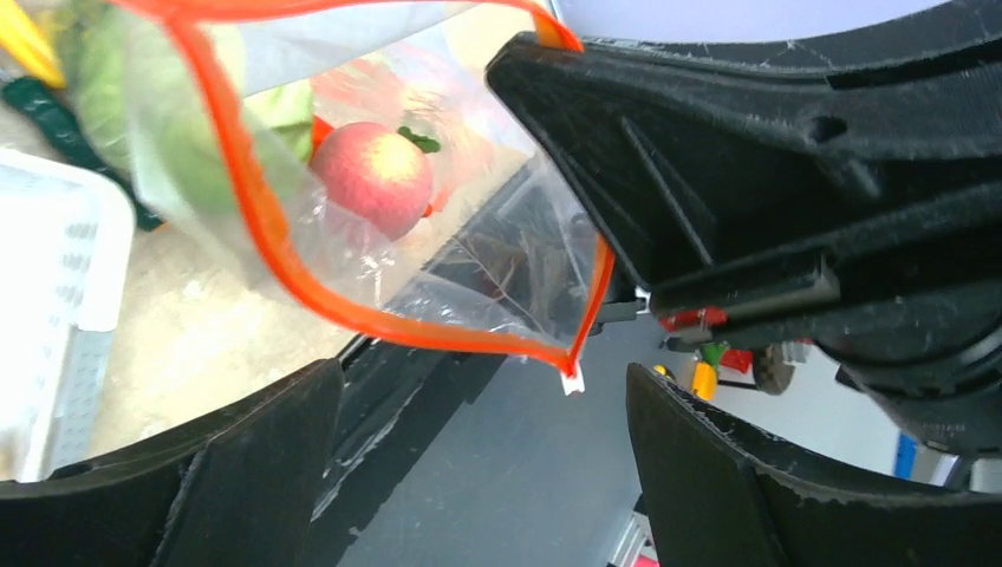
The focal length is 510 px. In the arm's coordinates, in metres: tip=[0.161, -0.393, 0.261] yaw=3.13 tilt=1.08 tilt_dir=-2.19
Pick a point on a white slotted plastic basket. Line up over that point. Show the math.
White slotted plastic basket: pixel (67, 217)
Spot straight below the gripper: (203, 313)
Offset right in the picture ~ -0.069 m
Offset up in the picture ~ 0.052 m
Picture right, in the arm's axes = (cos(yaw), sin(yaw)) = (cos(3.13), sin(3.13)) = (-1.000, 0.012)
Picture up, in the arm's axes = (-sin(yaw), cos(yaw)) = (-0.012, -1.000)
Move = offset right * picture right + offset up * picture up = -0.069 * (-1.000, 0.012) + 0.052 * (-0.012, -1.000) = (0.068, -0.053) m
New position = tip + move = (0.161, -0.393) + (0.068, -0.053) = (0.229, -0.446) m
Length of the move = sqrt(0.068**2 + (-0.053)**2) = 0.086 m
Already lined up (within 0.02 m)? 0.086 >= 0.02, so no
